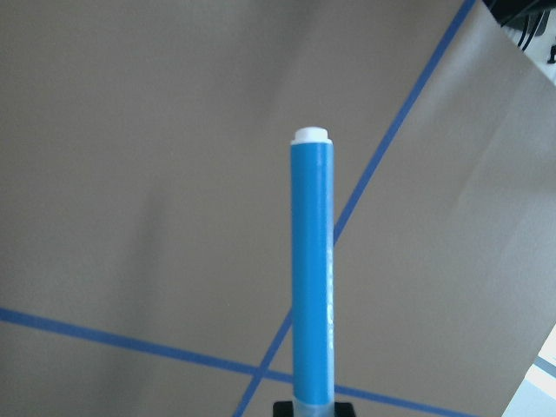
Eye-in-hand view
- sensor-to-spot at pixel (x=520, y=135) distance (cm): 43
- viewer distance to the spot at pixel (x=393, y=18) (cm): 34
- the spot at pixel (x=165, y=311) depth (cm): 33
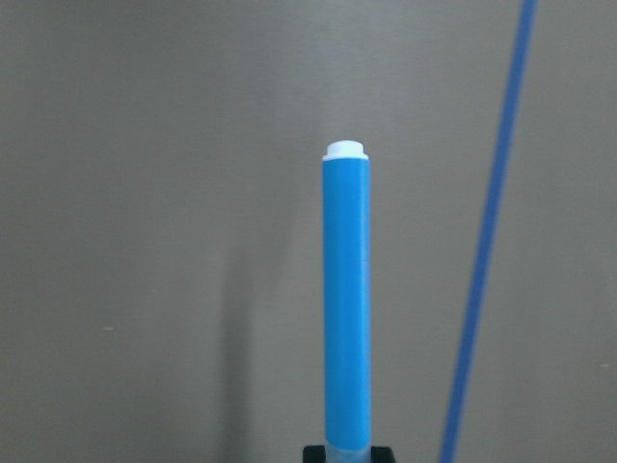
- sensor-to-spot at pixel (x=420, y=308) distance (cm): 28
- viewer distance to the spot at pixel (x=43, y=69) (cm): 25
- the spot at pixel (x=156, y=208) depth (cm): 26
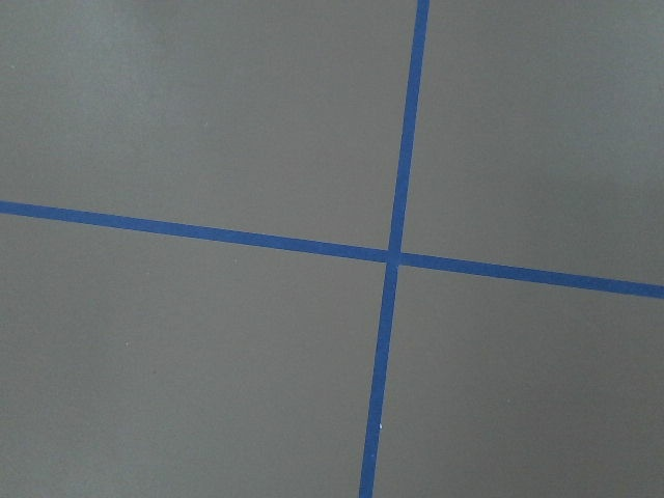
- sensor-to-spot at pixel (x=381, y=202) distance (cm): 38
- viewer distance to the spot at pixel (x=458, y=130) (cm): 39
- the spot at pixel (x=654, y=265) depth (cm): 37
